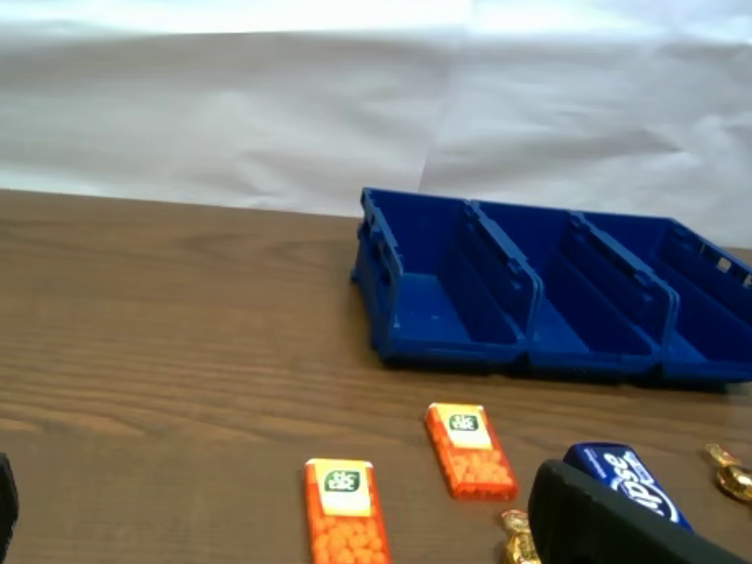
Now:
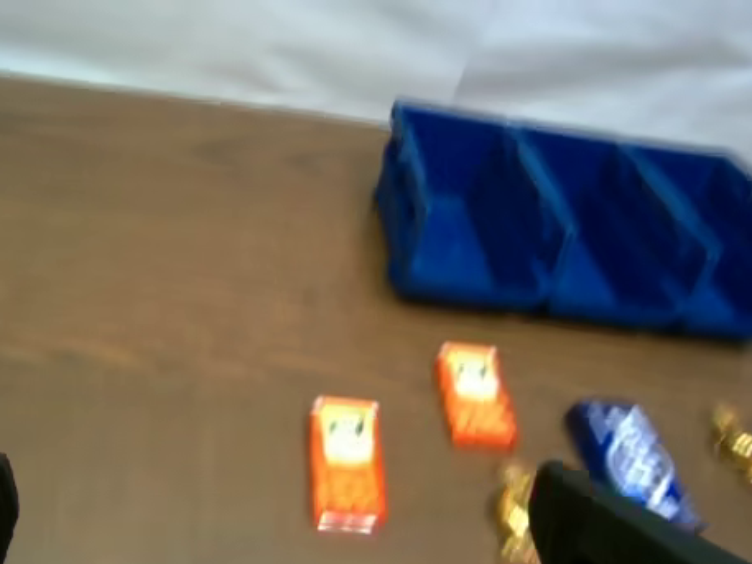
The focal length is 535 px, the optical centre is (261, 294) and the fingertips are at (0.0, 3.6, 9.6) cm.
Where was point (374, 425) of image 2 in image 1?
[370, 475]
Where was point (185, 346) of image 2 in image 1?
[175, 415]
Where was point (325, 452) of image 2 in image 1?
[323, 504]
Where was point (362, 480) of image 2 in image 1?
[364, 532]
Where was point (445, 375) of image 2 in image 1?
[437, 426]
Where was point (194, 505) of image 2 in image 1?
out of view
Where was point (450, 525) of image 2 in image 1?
out of view
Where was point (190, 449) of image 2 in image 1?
[183, 511]
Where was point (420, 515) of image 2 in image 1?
out of view
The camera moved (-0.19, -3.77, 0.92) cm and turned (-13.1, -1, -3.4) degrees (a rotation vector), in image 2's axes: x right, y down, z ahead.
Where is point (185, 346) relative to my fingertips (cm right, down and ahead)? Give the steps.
In image 1: (175, 415)
Lens distortion: small
With the camera's turn undone = (175, 415) rotated by (13.1, 1, 3.4) degrees = (183, 286)
Shift in y = 286 − 346 = -60 px
Pixels from centre = 286 − 294 = -8 px
Depth = (focal length × move down − pixels from centre × move ahead) / shift = (535 × (-3.77) − (-8) × 0.92) / (-60) = (-2016.95 − (-7.36)) / (-60) = -2009.59 / (-60) = 33.5 cm
Right of the camera = (x − centre x) × depth / focal length = (185 − 261) × 33.5 / 535 = -4.8 cm
Down from the camera = (y − centre y) × depth / focal length = (346 − 294) × 33.5 / 535 = 3.3 cm
From the fingertips = (right, down, depth) − fingertips = (-4.8, 3.3, 33.5) − (0.0, 3.6, 9.6) = (-4.8, -0.3, 23.9) cm
Between the fingers? no
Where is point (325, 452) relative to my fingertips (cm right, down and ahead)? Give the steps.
In image 1: (323, 504)
Lens distortion: small
With the camera's turn undone = (323, 504) rotated by (13.1, 1, 3.4) degrees = (320, 376)
Shift in y = 376 − 452 = -76 px
Pixels from centre = 376 − 294 = 82 px
Depth = (focal length × move down − pixels from centre × move ahead) / shift = (535 × (-3.77) − 82 × 0.92) / (-76) = (-2016.95 − 75.44) / (-76) = -2092.39 / (-76) = 27.5 cm
Right of the camera = (x − centre x) × depth / focal length = (325 − 261) × 27.5 / 535 = 3.3 cm
Down from the camera = (y − centre y) × depth / focal length = (452 − 294) × 27.5 / 535 = 8.1 cm
From the fingertips = (right, down, depth) − fingertips = (3.3, 8.1, 27.5) − (0.0, 3.6, 9.6) = (3.3, 4.5, 17.9) cm
Between the fingers? no
